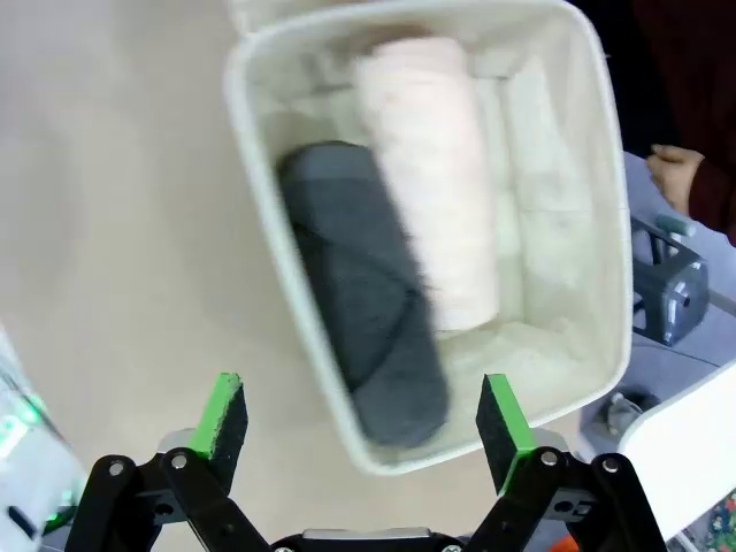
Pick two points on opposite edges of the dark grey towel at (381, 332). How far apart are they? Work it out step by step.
Actual size ≈ 20.9 cm
Endpoints: (319, 144), (419, 444)
Size in the image = sqrt((419 - 319)^2 + (444 - 144)^2) = 316 px
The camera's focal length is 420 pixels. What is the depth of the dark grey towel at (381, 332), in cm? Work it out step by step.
Depth = focal length * actual size / size in the image = 420 * 20.9 / 316 = 27.8 cm
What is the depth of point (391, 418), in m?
0.261
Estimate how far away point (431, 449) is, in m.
0.272
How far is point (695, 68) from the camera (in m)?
0.313
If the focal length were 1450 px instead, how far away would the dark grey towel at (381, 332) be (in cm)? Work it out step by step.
Depth = focal length * actual size / size in the image = 1450 * 20.9 / 316 = 95.9 cm
